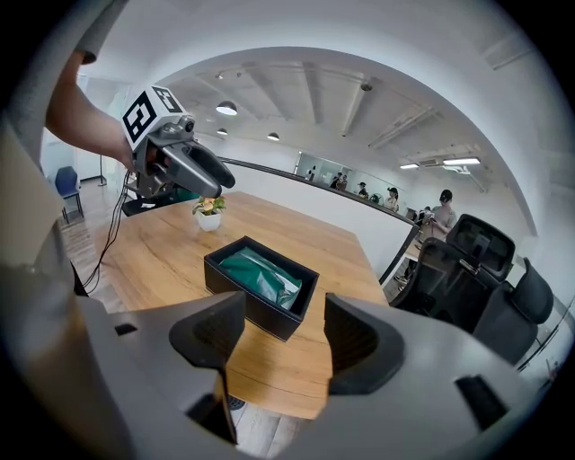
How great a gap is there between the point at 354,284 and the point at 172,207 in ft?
2.807

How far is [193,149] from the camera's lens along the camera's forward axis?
0.174m

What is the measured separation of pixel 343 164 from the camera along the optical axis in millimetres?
5214

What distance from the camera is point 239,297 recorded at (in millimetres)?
102

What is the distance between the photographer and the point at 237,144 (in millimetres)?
5720

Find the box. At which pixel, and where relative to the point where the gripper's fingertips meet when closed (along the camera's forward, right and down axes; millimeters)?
(255, 305), offset (101, -50, 79)

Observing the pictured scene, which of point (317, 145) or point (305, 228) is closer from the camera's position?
point (305, 228)

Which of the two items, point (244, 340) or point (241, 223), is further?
point (241, 223)

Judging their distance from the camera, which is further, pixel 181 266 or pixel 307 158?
pixel 307 158

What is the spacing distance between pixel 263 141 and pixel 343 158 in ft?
11.811

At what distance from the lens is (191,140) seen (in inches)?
6.97

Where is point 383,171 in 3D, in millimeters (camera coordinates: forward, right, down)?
(4873, 3992, -2426)

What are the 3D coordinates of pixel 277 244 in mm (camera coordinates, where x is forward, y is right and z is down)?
(535, -49, 67)

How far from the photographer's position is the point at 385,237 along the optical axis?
0.953 meters

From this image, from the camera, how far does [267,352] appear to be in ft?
0.615

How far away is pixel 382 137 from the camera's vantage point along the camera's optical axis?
3.875m

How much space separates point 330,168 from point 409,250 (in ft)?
16.853

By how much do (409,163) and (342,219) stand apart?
6.303m
